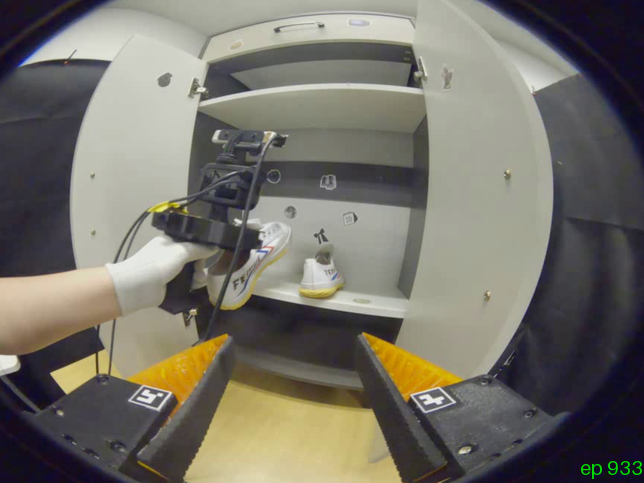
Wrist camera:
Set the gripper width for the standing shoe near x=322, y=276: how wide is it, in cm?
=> 7.2cm
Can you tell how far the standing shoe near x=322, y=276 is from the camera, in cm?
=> 43.5cm
